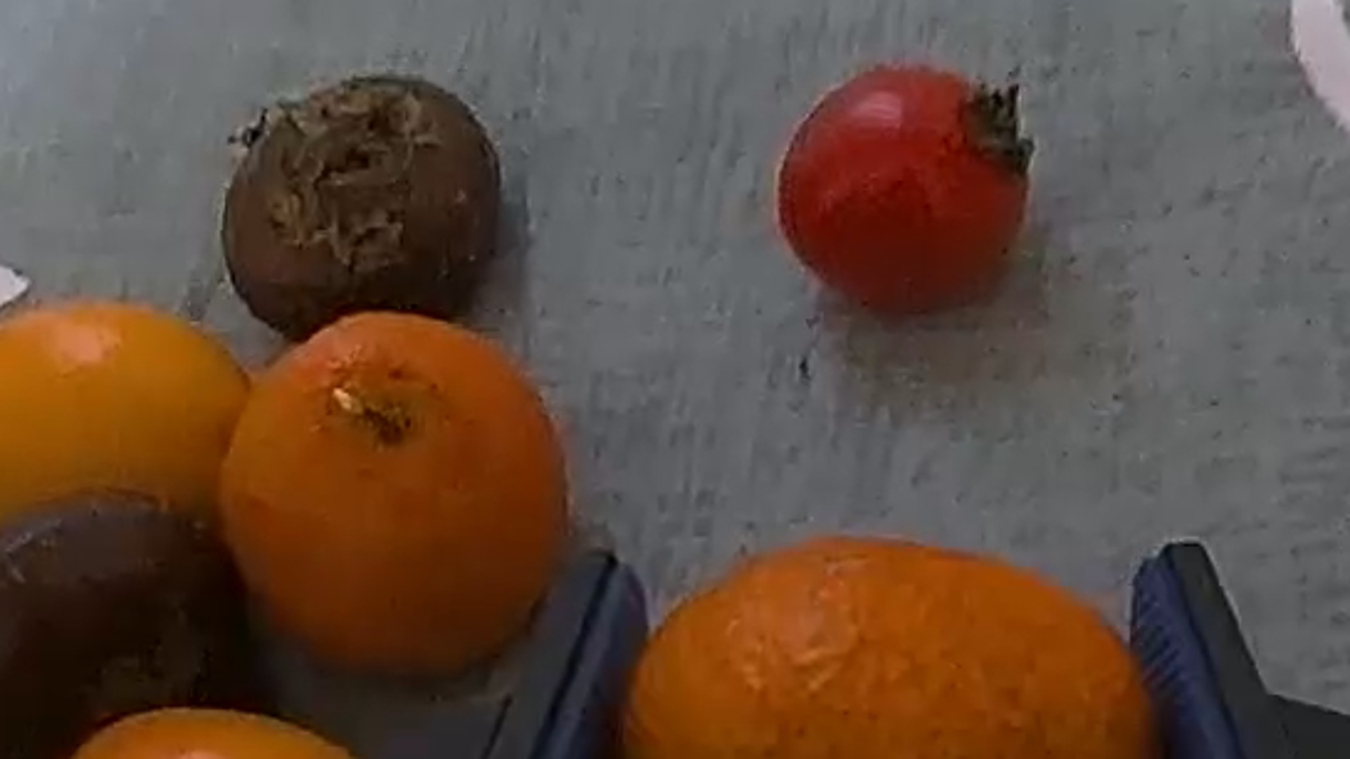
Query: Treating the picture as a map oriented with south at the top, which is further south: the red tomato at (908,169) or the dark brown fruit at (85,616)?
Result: The red tomato.
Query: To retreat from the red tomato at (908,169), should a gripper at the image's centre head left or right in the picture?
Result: Left.
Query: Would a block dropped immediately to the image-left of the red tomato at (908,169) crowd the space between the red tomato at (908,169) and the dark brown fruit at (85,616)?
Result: Yes.
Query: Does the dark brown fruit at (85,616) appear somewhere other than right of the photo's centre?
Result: Yes.
